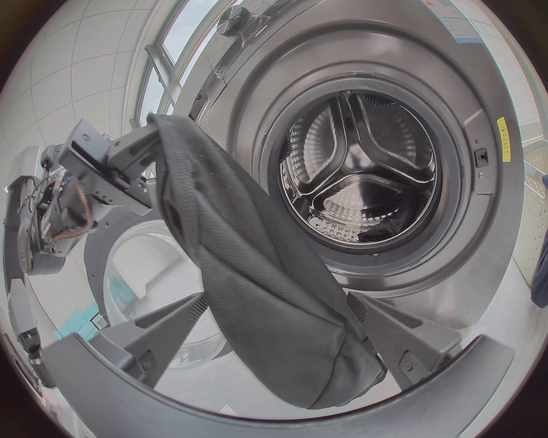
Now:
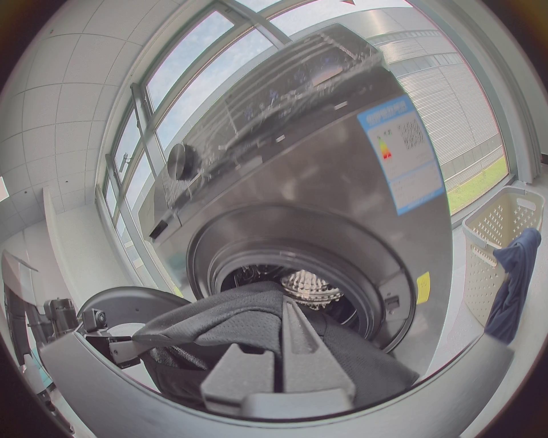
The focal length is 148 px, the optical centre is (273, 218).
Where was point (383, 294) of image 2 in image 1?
[470, 139]
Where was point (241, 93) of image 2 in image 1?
out of view
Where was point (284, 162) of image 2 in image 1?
out of view
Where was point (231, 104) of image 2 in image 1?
out of view
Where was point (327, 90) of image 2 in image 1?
out of view
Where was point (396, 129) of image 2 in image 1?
out of view
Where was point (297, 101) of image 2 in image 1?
out of view
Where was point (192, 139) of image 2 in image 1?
[247, 2]
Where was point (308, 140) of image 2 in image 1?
out of view
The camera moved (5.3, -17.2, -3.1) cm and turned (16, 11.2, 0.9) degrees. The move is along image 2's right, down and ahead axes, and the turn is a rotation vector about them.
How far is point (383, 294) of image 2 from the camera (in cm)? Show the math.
In image 1: (470, 139)
Lens distortion: too large to triangulate
Estimated depth ≈ 16.0 cm
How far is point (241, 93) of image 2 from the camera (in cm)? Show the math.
In image 1: out of view, so can't triangulate
Estimated depth ≈ 14.1 cm
